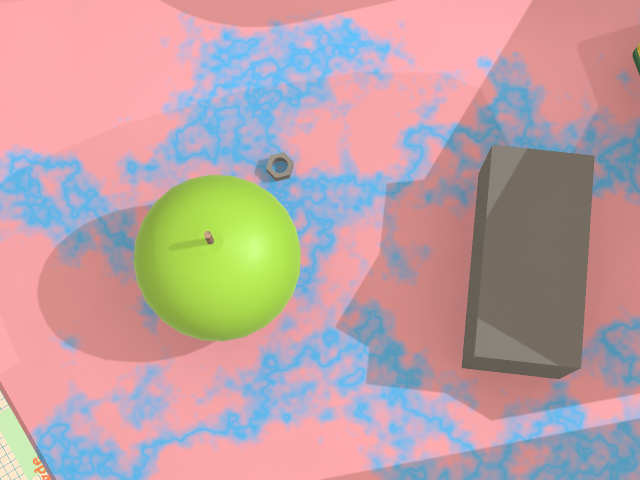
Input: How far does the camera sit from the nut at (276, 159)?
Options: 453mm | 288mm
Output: 453mm
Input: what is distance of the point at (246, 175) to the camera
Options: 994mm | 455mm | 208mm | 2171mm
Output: 455mm
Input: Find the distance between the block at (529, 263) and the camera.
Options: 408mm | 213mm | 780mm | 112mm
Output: 408mm
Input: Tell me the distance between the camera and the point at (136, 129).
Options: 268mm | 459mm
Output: 459mm
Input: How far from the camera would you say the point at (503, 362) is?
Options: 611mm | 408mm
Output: 408mm
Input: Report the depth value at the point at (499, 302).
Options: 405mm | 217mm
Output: 405mm
